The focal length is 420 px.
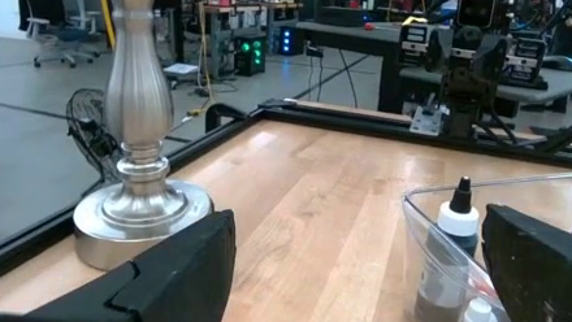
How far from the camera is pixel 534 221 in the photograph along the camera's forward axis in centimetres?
9.0

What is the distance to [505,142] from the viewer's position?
67.5cm

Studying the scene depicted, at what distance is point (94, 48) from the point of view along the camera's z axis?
4.799 metres

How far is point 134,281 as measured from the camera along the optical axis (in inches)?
2.74

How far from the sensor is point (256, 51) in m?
4.111

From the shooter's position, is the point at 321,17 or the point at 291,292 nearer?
the point at 291,292

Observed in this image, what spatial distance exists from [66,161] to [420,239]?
2490 millimetres

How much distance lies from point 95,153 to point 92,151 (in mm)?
34

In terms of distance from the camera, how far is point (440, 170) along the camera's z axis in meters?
0.610

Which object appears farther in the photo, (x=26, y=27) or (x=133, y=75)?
(x=26, y=27)

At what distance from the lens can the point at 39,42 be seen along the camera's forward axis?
4988 mm

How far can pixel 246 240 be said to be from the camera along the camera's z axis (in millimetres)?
422

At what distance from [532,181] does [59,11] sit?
4890 mm

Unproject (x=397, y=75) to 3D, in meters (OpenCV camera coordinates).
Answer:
(0.288, -0.220, 1.060)

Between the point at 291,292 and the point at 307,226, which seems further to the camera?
the point at 307,226

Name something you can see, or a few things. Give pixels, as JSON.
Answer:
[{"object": "tray", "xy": [521, 199]}]

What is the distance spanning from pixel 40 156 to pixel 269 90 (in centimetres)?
179.9

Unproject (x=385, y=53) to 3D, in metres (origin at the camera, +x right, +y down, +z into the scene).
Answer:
(0.263, -0.283, 1.085)
